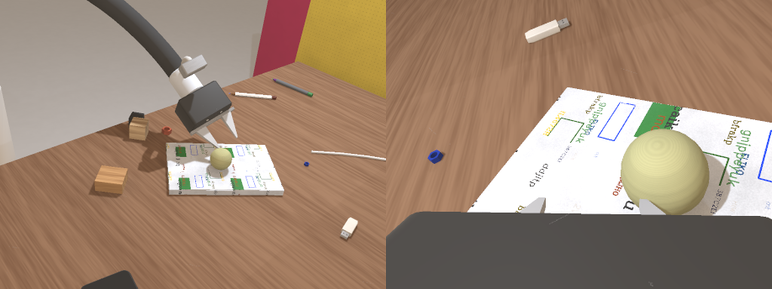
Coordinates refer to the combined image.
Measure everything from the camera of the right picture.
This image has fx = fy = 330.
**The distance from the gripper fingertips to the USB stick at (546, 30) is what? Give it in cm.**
approx 26 cm

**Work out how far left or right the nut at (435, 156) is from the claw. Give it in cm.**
Estimate: 13 cm to the left.

